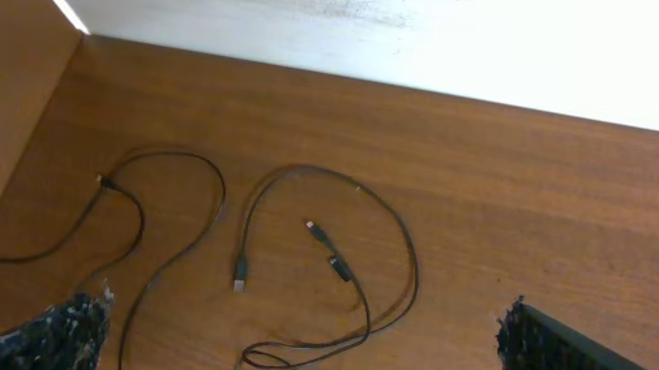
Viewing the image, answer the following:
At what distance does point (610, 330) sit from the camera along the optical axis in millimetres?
499

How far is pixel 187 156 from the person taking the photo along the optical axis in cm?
57.1

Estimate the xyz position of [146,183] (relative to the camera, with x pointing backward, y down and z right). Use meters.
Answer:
(-0.557, -0.003, -0.245)

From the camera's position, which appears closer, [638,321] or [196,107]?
[638,321]

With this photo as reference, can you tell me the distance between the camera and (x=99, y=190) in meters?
0.552

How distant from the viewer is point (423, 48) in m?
0.533

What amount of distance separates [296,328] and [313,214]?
0.459 ft

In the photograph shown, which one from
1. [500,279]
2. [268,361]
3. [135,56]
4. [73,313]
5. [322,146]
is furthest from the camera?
[135,56]

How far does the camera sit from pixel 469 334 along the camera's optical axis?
19.52 inches

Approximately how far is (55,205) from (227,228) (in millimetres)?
236

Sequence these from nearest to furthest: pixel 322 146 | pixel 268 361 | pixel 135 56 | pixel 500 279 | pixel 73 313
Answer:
pixel 73 313 < pixel 268 361 < pixel 500 279 < pixel 322 146 < pixel 135 56

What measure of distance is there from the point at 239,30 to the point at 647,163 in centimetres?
57.3

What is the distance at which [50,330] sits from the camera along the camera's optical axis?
75mm

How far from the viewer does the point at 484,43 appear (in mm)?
505

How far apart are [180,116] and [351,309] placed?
0.352 meters

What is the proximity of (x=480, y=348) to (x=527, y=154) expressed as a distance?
10.22 inches

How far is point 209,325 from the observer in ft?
1.625

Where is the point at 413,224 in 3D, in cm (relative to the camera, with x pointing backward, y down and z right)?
(-54.0, 5.0, 10.4)

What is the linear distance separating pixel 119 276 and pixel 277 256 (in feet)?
0.646

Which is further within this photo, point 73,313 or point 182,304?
point 182,304

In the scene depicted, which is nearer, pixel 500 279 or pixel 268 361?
pixel 268 361

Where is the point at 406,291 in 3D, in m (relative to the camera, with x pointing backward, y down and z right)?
(-0.512, 0.126, 0.091)

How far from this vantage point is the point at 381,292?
1.676 ft
